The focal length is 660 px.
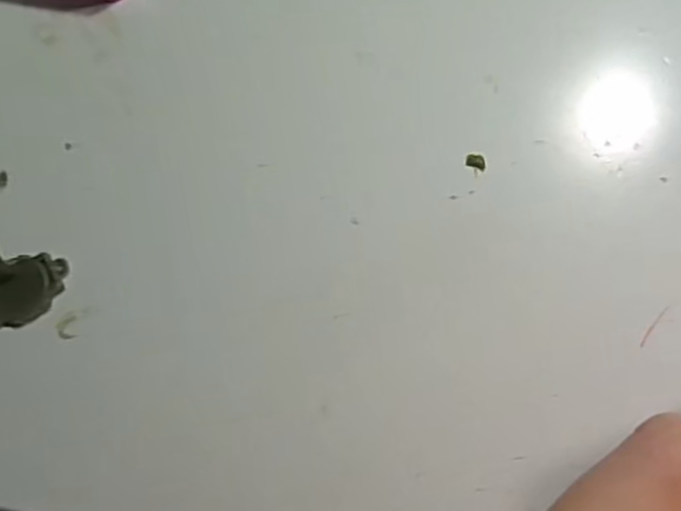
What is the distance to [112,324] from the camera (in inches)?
9.09

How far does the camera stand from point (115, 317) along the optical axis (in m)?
0.23

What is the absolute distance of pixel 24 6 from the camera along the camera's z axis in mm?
250

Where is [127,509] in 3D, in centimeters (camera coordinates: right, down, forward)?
(-6.3, 8.2, 23.0)

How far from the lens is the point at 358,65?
25.3cm

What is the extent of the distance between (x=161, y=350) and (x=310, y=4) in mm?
132

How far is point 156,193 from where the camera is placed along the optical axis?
0.24 meters

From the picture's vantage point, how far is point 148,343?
0.24 metres

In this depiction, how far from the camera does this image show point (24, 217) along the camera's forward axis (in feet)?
0.77

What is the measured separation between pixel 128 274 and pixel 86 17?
0.290 ft

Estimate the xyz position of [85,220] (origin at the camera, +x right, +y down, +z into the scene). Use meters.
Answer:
(-0.077, -0.011, 0.235)

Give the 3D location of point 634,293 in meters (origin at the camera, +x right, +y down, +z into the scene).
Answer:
(0.125, 0.016, 0.256)

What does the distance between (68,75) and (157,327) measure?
88 millimetres

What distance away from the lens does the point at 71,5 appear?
24.5 centimetres

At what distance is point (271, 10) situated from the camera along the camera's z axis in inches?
9.55
